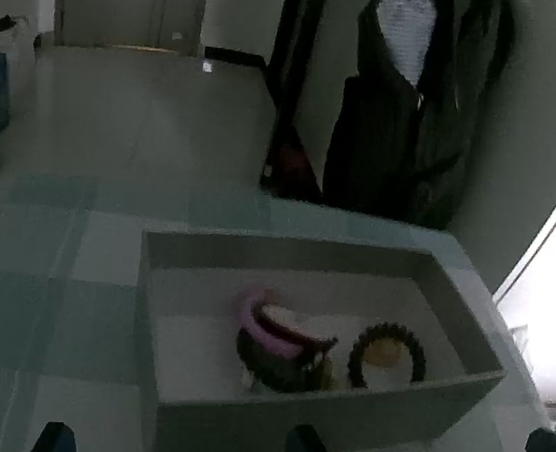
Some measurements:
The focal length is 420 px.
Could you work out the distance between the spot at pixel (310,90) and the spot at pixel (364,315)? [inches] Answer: 46.3
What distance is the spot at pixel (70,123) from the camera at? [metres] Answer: 1.272
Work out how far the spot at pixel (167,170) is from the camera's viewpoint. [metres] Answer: 1.173
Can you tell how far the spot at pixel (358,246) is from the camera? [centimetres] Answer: 23.9
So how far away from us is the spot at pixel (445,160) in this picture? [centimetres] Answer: 53.1
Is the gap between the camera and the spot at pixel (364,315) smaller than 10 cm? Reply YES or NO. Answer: NO.
